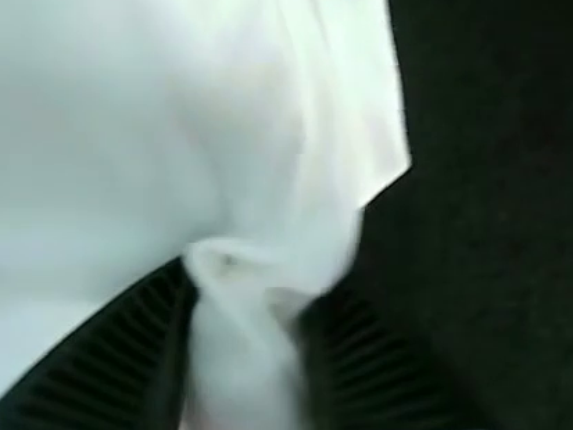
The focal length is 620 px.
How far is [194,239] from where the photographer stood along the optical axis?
0.412ft

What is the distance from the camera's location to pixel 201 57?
4.42 inches

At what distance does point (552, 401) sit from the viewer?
0.138m

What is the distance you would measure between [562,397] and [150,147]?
10.1 centimetres

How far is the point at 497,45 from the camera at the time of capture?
107 millimetres

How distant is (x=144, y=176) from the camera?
0.396ft

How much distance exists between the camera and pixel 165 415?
10.8 centimetres

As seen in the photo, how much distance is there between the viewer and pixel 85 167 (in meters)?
0.120

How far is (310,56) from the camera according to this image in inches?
4.50

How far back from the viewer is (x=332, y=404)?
10.3 centimetres

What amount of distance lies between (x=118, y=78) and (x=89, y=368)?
5.1 cm

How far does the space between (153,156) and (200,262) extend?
0.024 meters

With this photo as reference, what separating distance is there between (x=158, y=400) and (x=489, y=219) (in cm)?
6.9

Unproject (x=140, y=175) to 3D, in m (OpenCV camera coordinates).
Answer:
(-0.028, -0.008, 0.121)

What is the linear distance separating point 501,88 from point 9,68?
0.089 meters

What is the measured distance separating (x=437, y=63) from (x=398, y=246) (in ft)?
0.119

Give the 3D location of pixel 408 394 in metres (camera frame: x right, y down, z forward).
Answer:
(0.020, 0.029, 0.104)

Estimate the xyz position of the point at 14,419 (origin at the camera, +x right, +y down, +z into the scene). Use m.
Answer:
(-0.041, 0.031, 0.097)
